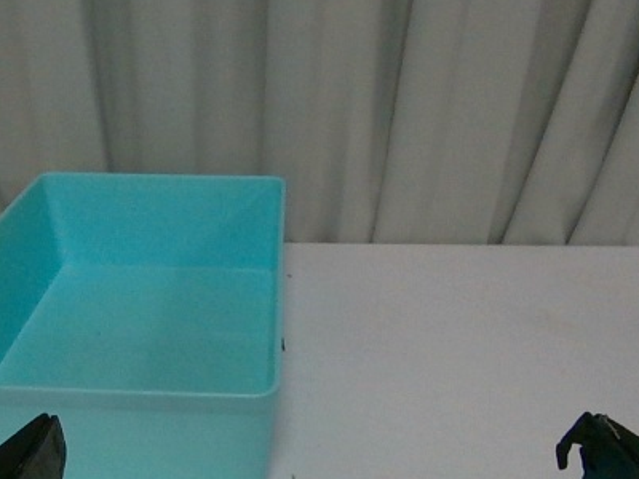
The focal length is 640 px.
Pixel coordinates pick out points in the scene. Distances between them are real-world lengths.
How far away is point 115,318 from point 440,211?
1.118 ft

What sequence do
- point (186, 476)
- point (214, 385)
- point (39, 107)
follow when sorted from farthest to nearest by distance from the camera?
point (39, 107)
point (214, 385)
point (186, 476)

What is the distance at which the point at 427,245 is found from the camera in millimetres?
728

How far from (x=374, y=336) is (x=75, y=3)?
387mm

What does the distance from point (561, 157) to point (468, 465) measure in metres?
0.350

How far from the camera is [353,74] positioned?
59.4 cm

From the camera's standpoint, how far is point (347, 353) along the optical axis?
0.541 metres

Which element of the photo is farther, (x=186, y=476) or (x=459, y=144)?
(x=459, y=144)

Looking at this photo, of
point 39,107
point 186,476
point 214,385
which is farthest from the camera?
point 39,107

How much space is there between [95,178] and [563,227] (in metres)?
0.480

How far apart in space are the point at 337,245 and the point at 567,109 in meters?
0.261

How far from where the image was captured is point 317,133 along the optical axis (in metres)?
0.618

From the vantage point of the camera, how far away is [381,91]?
0.614m

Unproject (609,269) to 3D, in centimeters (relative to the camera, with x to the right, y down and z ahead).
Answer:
(30.5, 3.3, 70.6)

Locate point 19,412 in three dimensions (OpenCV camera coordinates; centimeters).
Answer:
(-16.6, 9.6, 33.2)

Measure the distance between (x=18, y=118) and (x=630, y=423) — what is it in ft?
1.935

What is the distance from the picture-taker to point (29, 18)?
0.544 meters

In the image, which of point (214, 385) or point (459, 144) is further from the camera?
point (459, 144)

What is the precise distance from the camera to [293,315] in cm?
58.8

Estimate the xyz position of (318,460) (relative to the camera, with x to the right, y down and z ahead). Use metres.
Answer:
(-0.001, 0.152, 0.431)

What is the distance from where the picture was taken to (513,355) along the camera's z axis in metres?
0.559

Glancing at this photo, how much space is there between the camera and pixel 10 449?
8.2cm

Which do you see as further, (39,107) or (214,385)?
(39,107)
